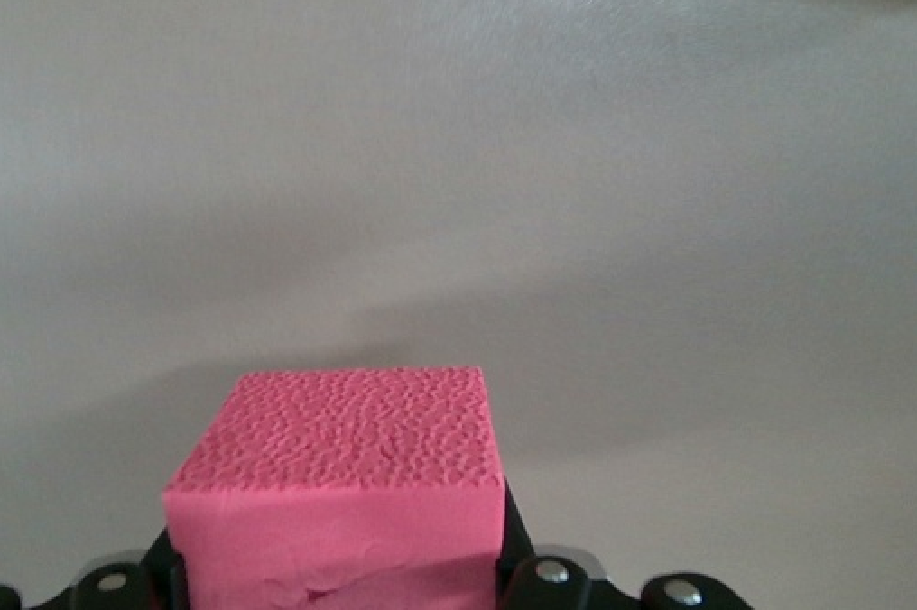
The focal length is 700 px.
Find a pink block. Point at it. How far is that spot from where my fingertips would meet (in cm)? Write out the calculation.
Where the fingertips would meet: pixel (351, 506), depth ≈ 16.4 cm
Pink block: pixel (334, 506), depth ≈ 11.3 cm
Ahead = object depth - fingertip depth = 11.3 - 16.4 = -5.1 cm
Right of the fingertips ≈ 0.1 cm
Down from the fingertips ≈ -1.8 cm
Total distance = √(ahead² + right² + down²) = √((-5.1)² + 0.1² + (-1.8)²) = 5.4 cm
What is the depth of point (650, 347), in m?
0.24
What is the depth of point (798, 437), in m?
0.25
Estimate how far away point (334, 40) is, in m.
0.21
